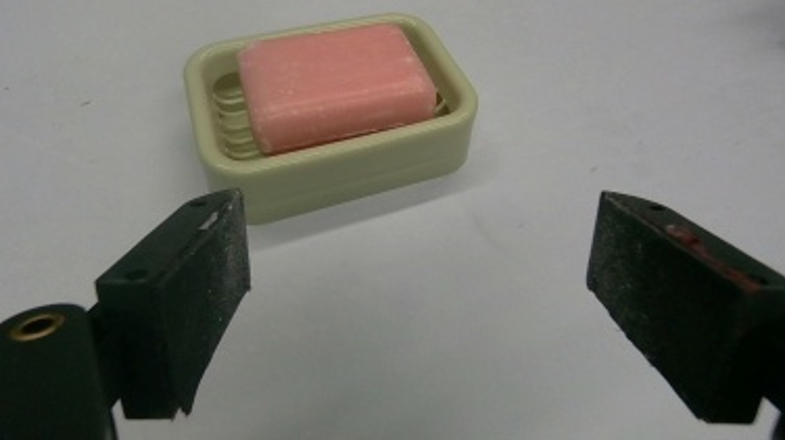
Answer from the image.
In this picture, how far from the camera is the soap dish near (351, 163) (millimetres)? 186
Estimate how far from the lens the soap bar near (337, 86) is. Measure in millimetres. 182
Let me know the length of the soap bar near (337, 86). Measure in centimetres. 7.4
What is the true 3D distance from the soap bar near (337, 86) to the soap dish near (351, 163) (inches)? 1.2
